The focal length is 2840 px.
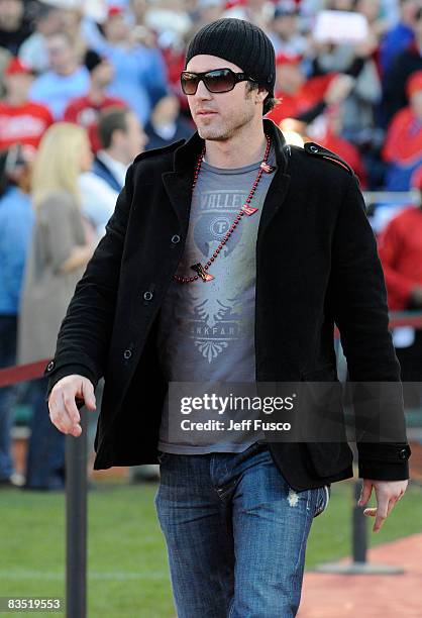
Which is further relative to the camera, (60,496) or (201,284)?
(60,496)

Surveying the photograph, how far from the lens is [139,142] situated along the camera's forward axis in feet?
62.4

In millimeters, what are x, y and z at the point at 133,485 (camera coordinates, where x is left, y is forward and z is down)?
(533, 19594, 1216)

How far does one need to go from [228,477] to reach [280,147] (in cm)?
90

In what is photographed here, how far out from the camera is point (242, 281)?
705cm

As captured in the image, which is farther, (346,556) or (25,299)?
(25,299)

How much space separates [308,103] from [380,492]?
1955 centimetres

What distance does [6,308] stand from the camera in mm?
20031

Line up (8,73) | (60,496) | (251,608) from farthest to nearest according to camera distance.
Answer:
(8,73) → (60,496) → (251,608)

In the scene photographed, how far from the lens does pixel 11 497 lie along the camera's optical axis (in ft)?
60.8

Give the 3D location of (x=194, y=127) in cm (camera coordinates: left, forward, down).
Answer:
(16, 2698, -172)

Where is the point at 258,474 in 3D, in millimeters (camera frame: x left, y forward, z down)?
(-116, 6852, 398)

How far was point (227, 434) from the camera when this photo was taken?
6.97 meters

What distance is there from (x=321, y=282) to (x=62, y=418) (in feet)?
2.57

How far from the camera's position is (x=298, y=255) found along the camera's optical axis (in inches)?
274

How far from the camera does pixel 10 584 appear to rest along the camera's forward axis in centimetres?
1332

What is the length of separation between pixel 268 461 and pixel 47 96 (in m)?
19.2

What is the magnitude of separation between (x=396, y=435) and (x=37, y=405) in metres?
12.1

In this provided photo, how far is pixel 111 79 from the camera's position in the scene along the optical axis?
1018 inches

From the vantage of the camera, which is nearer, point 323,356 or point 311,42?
point 323,356

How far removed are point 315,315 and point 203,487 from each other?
51 centimetres

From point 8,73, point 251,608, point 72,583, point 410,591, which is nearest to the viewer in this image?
point 251,608

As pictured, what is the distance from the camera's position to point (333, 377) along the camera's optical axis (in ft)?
23.7
